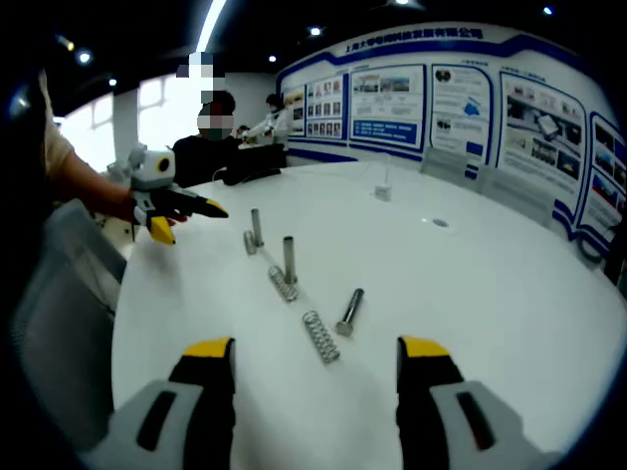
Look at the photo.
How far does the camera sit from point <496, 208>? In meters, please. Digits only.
0.56
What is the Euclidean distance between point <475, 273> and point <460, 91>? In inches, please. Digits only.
83
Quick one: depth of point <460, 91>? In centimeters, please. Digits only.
127
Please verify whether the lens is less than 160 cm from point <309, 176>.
yep
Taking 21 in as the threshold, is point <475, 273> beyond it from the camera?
nope
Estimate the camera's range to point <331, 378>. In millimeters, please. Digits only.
138
